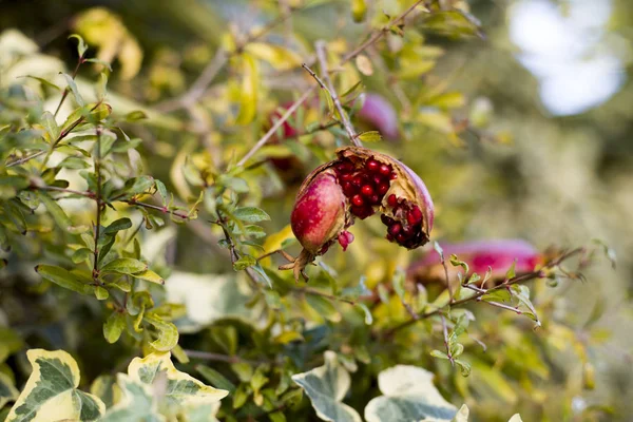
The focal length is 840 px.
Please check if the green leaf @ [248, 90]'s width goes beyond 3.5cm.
No
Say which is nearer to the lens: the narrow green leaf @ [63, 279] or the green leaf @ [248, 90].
narrow green leaf
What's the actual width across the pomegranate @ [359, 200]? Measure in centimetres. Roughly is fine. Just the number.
8
